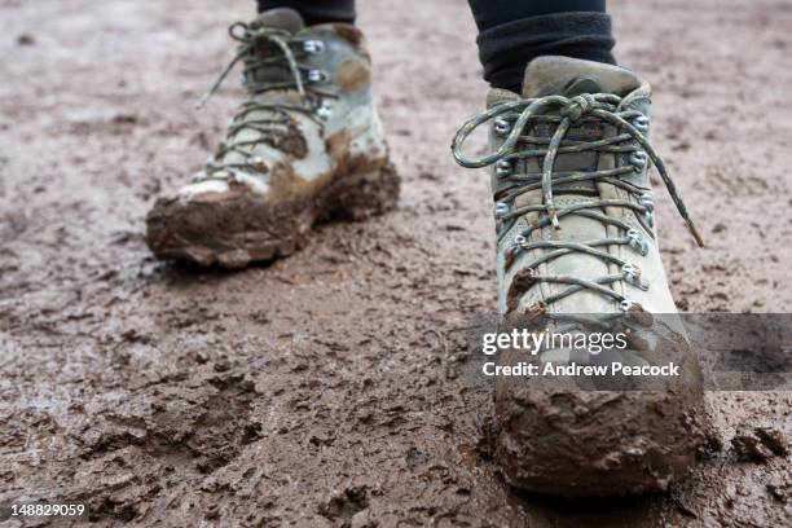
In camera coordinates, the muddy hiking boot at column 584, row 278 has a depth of 0.746 metres.
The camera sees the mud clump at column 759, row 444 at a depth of 0.743 metres.
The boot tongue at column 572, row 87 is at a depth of 0.781 metres.
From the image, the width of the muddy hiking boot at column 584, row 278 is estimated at 0.134 metres.
